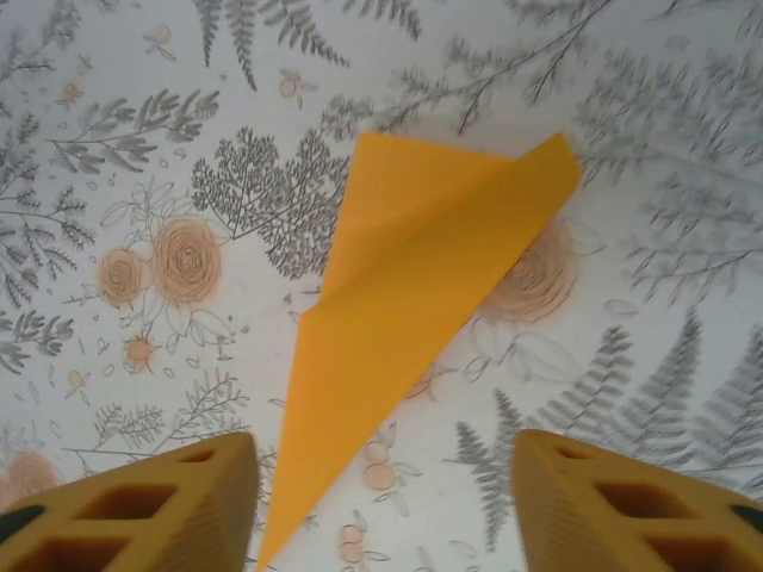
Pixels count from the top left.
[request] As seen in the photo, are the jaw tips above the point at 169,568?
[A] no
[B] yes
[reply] B
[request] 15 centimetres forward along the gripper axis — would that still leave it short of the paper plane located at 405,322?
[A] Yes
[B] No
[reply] B
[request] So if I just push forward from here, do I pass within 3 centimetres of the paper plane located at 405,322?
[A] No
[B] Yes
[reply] B
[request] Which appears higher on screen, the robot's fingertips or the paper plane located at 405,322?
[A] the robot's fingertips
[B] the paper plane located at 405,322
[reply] B
